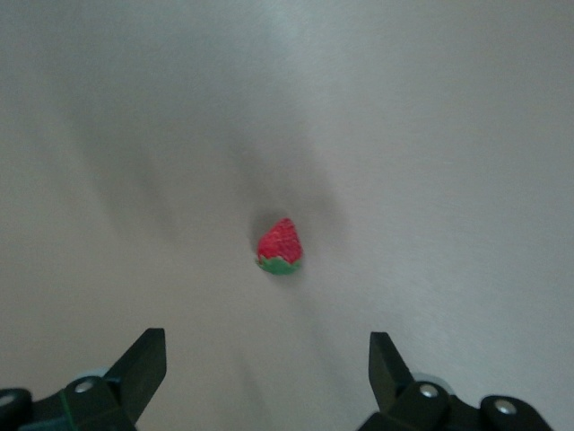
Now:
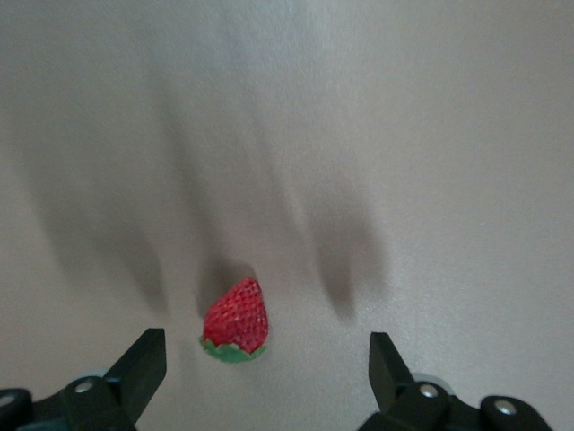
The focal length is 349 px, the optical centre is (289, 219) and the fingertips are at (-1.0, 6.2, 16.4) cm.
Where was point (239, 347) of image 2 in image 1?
[282, 258]
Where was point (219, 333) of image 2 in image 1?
[268, 250]
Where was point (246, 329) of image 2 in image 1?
[286, 247]
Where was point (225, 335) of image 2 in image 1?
[272, 251]
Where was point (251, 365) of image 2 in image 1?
[291, 282]
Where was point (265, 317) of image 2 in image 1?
[298, 241]
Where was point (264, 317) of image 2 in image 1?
[297, 241]
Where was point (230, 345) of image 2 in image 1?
[276, 257]
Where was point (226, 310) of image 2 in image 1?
[272, 235]
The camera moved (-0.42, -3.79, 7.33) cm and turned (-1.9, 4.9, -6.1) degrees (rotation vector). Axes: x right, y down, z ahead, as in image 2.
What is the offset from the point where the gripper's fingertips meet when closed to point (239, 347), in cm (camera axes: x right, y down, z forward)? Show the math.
Match in image 1: (282, 258)
Lens distortion: small
With the camera's turn undone = (282, 258) rotated by (1.9, -4.9, 6.1) degrees = (249, 244)
Disparity in y = 244 - 347 = -103 px
Pixels from centre = 244 - 219 = 25 px
Depth = (focal length × move down - pixels from centre × move ahead) / disparity = (349 × (-3.79) - 25 × 7.33) / (-103) = (-1322.71 - 183.25) / (-103) = -1505.96 / (-103) = 14.6 cm
Right of the camera = (x - centre x) × depth / focal length = (239 - 289) × 14.6 / 349 = -2.1 cm
Down from the camera = (y - centre y) × depth / focal length = (347 - 219) × 14.6 / 349 = 5.4 cm
From the fingertips = (right, down, depth) - fingertips = (-2.1, 5.4, 14.6) - (-1.0, 6.2, 16.4) = (-1.1, -0.8, -1.8) cm
Between the fingers? maybe
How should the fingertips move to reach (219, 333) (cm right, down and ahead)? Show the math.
Match in image 1: (268, 250)
Lens distortion: small
With the camera's turn undone = (268, 250) rotated by (1.9, -4.9, 6.1) degrees = (235, 235)
Disparity in y = 235 - 333 = -98 px
Pixels from centre = 235 - 219 = 16 px
Depth = (focal length × move down - pixels from centre × move ahead) / disparity = (349 × (-3.79) - 16 × 7.33) / (-98) = (-1322.71 - 117.28) / (-98) = -1439.99 / (-98) = 14.7 cm
Right of the camera = (x - centre x) × depth / focal length = (219 - 289) × 14.7 / 349 = -2.9 cm
Down from the camera = (y - centre y) × depth / focal length = (333 - 219) × 14.7 / 349 = 4.8 cm
From the fingertips = (right, down, depth) - fingertips = (-2.9, 4.8, 14.7) - (-1.0, 6.2, 16.4) = (-1.9, -1.4, -1.7) cm
Between the fingers? maybe
